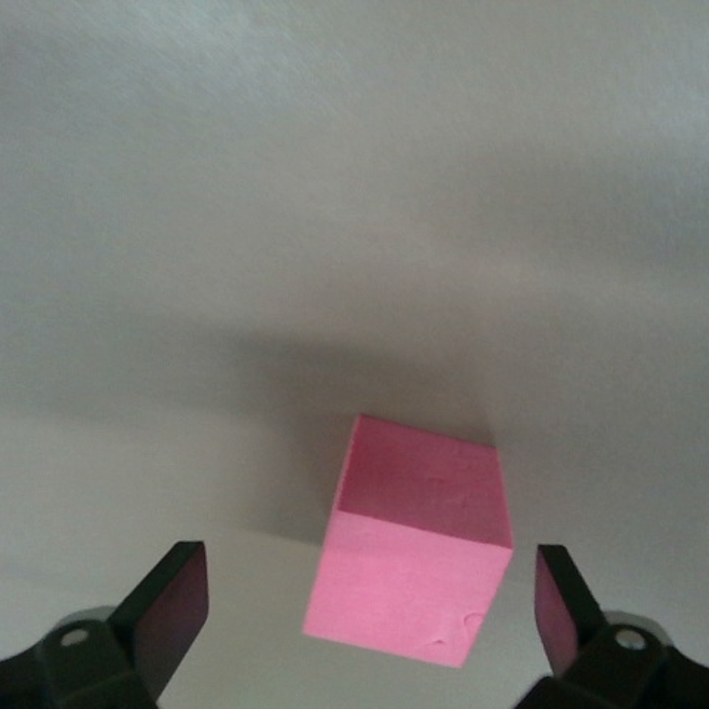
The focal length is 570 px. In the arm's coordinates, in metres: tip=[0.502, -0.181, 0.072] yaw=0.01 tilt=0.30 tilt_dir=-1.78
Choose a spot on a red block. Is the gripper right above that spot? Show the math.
Red block: pixel (417, 547)
Spot straight below the gripper: (377, 532)
Error right in the picture ≈ 0.012 m
Error up in the picture ≈ -0.005 m
Picture right, in the arm's axes = (cos(yaw), sin(yaw)) = (cos(0.01), sin(0.01)) = (1.000, 0.010)
Picture up, in the arm's axes = (-sin(yaw), cos(yaw)) = (-0.010, 1.000)
Move = error right × picture right + error up × picture up = 0.012 × (1.000, 0.010) + (-0.005) × (-0.010, 1.000) = (0.012, -0.005) m
Target = tip + move = (0.502, -0.181) + (0.012, -0.005) = (0.514, -0.186) m
Distance to move = √(0.012² + (-0.005)²) = 0.013 m
Lined up (within 0.02 m)? 0.013 < 0.02, so yes
